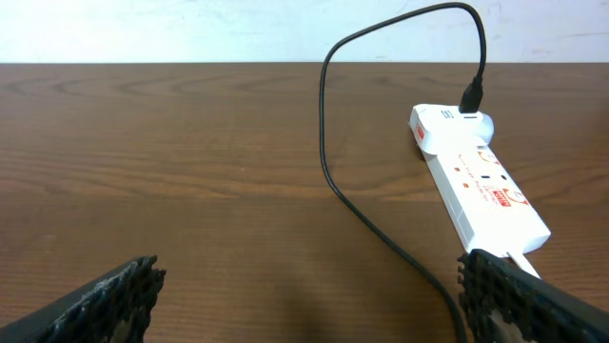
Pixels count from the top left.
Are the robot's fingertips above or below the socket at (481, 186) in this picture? Below.
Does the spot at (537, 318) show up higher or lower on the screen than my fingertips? Lower.
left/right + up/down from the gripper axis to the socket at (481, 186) 15.5 cm right, 5.2 cm down.
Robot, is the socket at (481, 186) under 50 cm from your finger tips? Yes.
